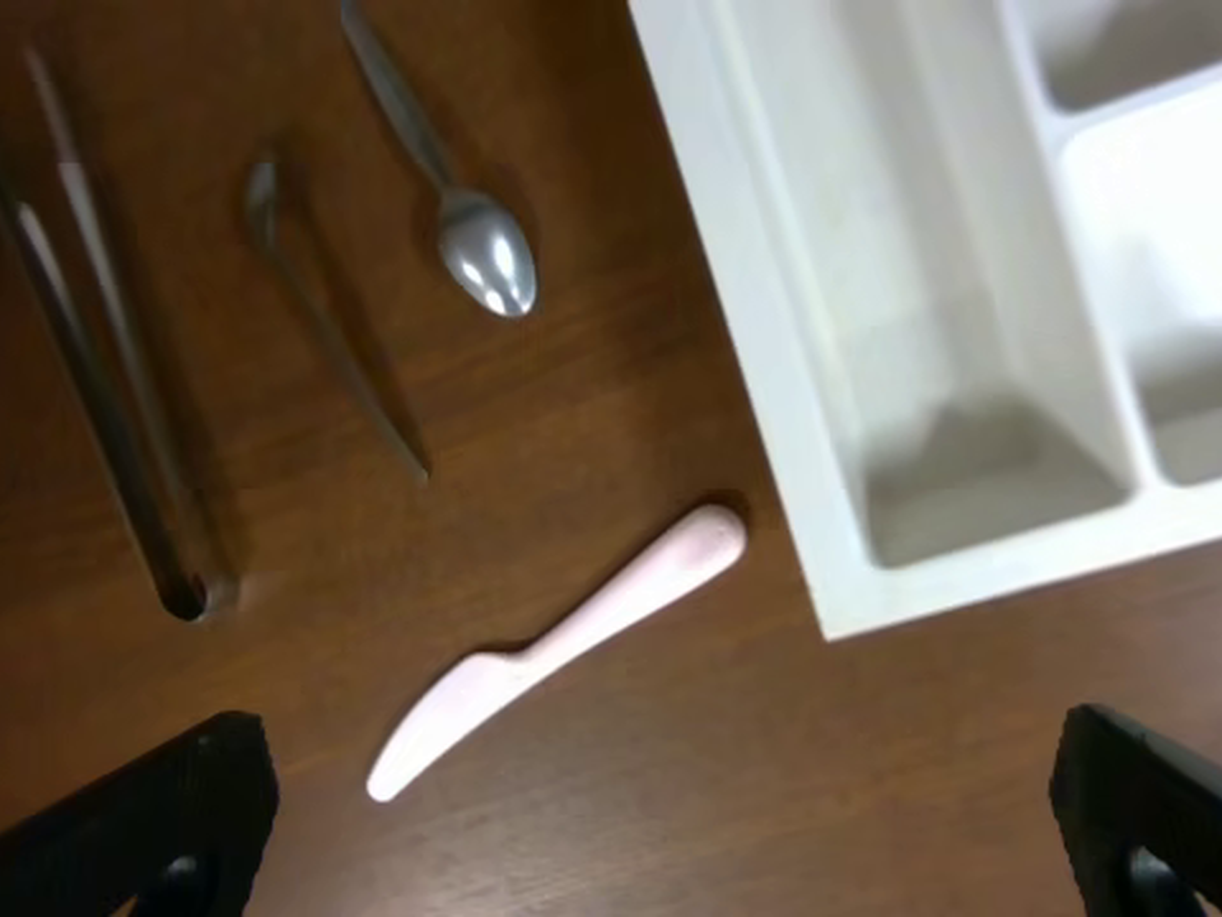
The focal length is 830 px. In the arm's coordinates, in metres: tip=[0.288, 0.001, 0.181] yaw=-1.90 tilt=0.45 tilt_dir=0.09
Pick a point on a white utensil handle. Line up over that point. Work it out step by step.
White utensil handle: at (698, 548)
Going straight down, the gripper lands at: (774, 533)
Offset right in the image ≈ -0.025 m
Offset up in the image ≈ -0.005 m
Image right, in the arm's axes = (cos(yaw), sin(yaw)) = (cos(-1.90), sin(-1.90)) = (-0.323, -0.946)
Image up, in the arm's axes = (-sin(yaw), cos(yaw)) = (0.946, -0.323)
Move = offset right · image right + offset up · image up = -0.025 · (-0.323, -0.946) + (-0.005) · (0.946, -0.323) = (0.003, 0.025) m
Goal = tip + move = (0.288, 0.001) + (0.003, 0.025) = (0.291, 0.026) m
Distance to move = √(0.003² + 0.025²) = 0.025 m
Lined up already (within 0.02 m)? 0.025 ≥ 0.02, so no
